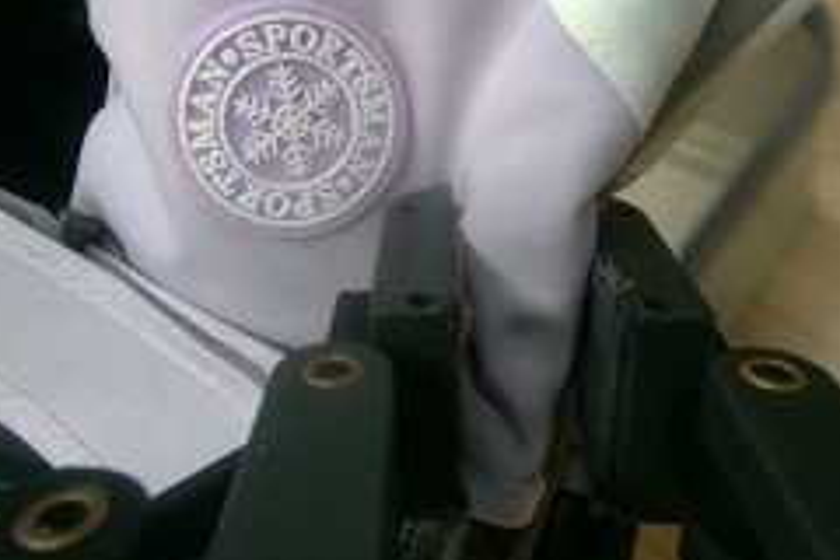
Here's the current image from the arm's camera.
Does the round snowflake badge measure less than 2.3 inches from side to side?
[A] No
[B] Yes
B
